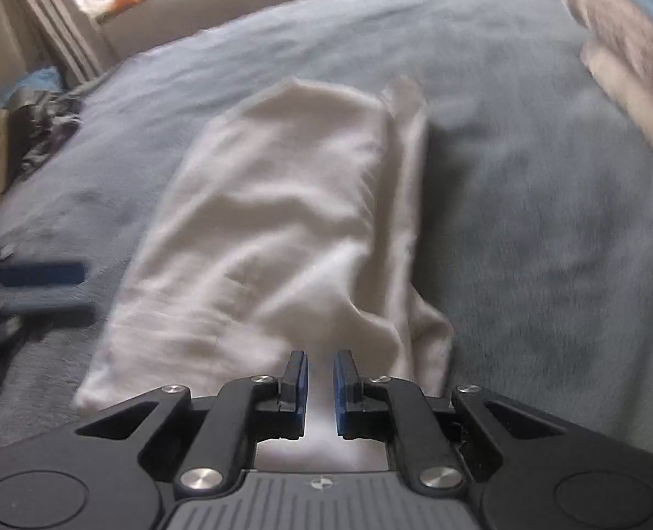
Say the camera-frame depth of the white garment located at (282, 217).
23.0 cm
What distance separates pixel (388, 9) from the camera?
52.5 cm
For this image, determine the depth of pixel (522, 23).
37.9 cm
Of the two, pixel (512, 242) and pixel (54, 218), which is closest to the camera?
Pixel (512, 242)
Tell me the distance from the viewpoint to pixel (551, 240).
18.4 cm
